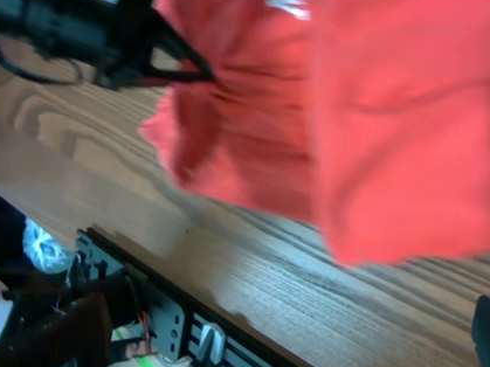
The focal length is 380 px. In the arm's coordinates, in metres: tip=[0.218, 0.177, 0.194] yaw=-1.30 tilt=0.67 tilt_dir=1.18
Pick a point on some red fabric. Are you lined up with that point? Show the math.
Red fabric: at (343, 133)
Going straight down, the gripper lands at: (452, 214)
Error right in the picture ≈ -0.083 m
Error up in the picture ≈ 0.059 m
Picture right, in the arm's axes = (cos(yaw), sin(yaw)) = (cos(-1.30), sin(-1.30)) = (0.267, -0.964)
Picture up, in the arm's axes = (-sin(yaw), cos(yaw)) = (0.964, 0.267)
Move = error right * picture right + error up * picture up = -0.083 * (0.267, -0.964) + 0.059 * (0.964, 0.267) = (0.035, 0.096) m
Goal = tip + move = (0.218, 0.177) + (0.035, 0.096) = (0.253, 0.273) m
Distance to move = sqrt(0.035^2 + 0.096^2) = 0.102 m
Lined up (within 0.02 m)? 0.102 >= 0.02, so no
